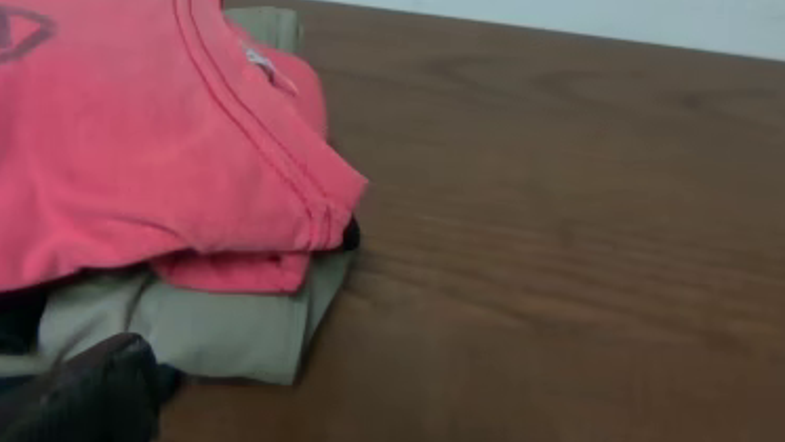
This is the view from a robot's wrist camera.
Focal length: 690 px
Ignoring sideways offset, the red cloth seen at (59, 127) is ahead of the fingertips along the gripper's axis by 0.144 metres.
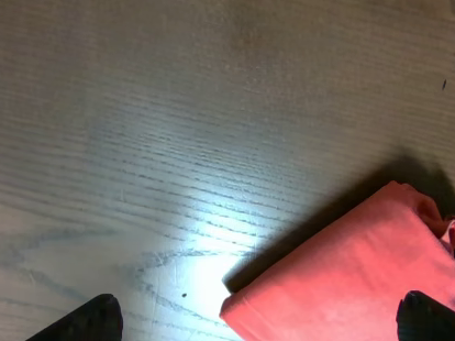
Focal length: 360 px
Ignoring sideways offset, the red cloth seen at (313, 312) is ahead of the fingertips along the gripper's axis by 0.115 metres.
